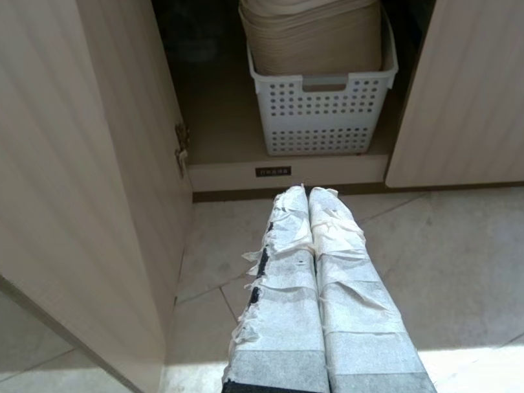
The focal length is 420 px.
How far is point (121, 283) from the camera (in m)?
0.534
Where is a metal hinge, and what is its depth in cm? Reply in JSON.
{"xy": [181, 129], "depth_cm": 78.1}
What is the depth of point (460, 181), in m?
0.868
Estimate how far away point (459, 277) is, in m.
0.805
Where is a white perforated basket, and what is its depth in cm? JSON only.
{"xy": [319, 108], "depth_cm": 78.6}
